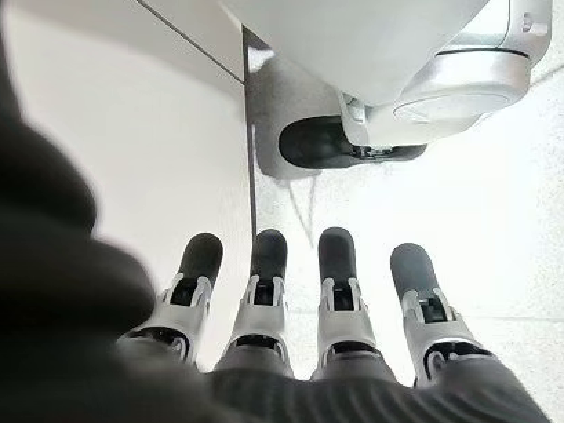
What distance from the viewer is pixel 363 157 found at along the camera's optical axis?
514 millimetres

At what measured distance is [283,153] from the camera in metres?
0.54

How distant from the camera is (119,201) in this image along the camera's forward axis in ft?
0.84

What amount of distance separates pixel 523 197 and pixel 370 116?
330 mm

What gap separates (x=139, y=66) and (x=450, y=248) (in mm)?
411

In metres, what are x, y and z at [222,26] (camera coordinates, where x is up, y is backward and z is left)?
(0.182, -0.429, 0.059)

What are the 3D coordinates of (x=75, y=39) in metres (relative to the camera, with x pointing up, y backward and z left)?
(0.092, -0.229, 0.111)

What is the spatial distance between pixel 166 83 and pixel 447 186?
1.182 feet

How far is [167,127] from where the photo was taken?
320mm

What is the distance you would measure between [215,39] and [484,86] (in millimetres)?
274

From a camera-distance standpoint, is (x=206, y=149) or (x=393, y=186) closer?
(x=206, y=149)

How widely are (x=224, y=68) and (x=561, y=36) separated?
382mm

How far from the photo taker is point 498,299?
0.51 m

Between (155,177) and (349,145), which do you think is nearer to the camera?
(155,177)

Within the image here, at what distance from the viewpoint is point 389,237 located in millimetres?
534

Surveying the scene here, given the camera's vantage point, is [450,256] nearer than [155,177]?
No

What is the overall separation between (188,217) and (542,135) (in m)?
0.42

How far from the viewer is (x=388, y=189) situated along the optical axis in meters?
0.53

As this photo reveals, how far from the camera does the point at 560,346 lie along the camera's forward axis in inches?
19.31

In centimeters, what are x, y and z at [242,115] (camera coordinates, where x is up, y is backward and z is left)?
(10.7, -47.5, 4.5)

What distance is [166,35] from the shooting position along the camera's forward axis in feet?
1.05
